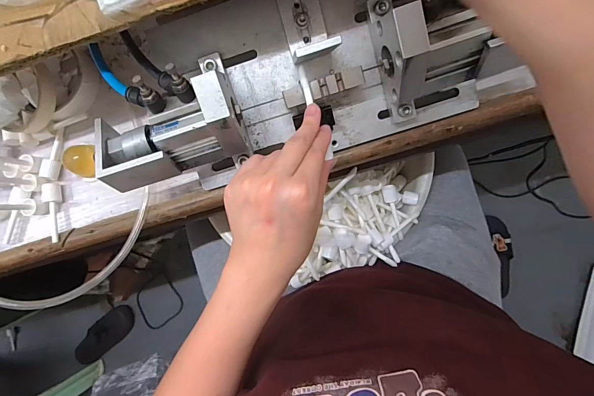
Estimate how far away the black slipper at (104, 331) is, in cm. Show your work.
Edges: (75, 359), (133, 309)
True size across the line of sight ≈ 23.9 cm
Size in pixels = √((133 − 75)² + (359 − 309)²) = 77 px
Focal length ≈ 340 px
Distance from the camera = focal length × true size / size in pixels = 340 × 23.9 / 77 = 105.5 cm
